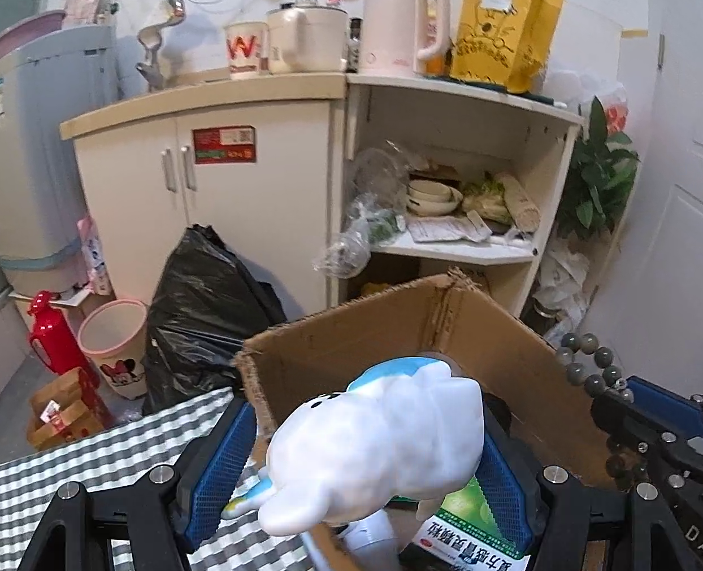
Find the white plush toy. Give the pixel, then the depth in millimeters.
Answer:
(376, 449), 77 millimeters

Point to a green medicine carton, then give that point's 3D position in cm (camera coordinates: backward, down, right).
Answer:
[469,537], at (-18.5, 17.3, 8.3)

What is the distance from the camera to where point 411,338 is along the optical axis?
1.179 feet

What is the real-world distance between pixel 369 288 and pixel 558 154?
2.205 ft

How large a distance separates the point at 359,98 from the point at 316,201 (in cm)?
22.6

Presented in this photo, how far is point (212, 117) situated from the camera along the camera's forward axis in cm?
60.3

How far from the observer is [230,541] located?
202mm

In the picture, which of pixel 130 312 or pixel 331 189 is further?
pixel 130 312

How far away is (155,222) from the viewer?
29.52 inches

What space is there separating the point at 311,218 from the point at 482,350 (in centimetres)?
48.3

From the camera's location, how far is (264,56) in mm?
592

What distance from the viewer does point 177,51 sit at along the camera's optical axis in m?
0.85

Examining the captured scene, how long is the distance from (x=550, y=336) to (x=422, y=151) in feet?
2.30

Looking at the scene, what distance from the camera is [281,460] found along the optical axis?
0.08 metres

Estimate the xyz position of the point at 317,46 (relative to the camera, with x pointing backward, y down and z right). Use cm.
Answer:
(-55.6, -46.5, -6.6)

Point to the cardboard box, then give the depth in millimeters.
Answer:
(370, 328), 318 millimeters

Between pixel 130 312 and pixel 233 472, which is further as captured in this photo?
pixel 130 312

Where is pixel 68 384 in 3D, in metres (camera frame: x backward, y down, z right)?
(-0.607, 0.217, -0.682)

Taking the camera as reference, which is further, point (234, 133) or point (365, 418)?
point (234, 133)

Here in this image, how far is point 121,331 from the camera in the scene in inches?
34.47
